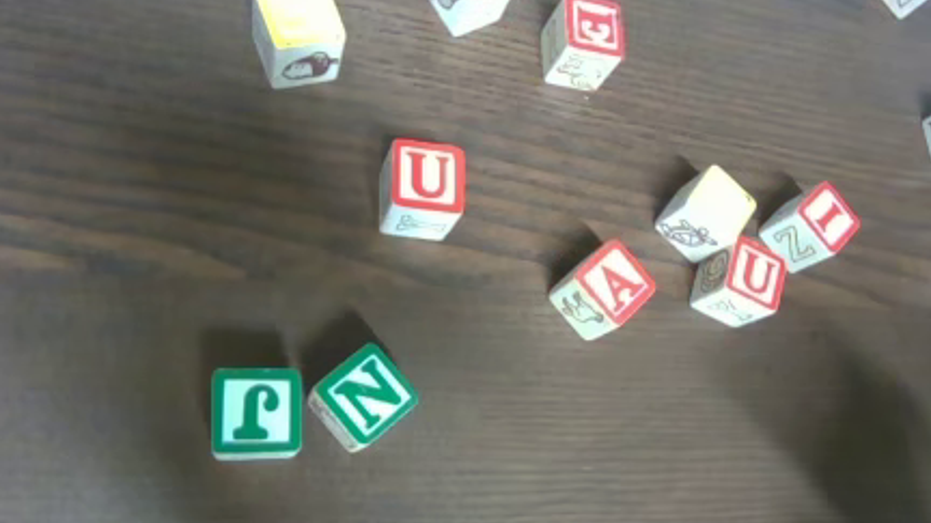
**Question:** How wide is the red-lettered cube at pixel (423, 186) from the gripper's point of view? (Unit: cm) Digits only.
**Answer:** 3.4

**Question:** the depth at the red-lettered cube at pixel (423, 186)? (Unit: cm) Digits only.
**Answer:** 28.6

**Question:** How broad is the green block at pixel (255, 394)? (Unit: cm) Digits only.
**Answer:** 3.0

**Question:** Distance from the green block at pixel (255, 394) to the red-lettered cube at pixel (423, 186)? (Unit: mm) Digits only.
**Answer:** 107

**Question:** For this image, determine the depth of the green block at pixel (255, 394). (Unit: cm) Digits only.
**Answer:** 24.9

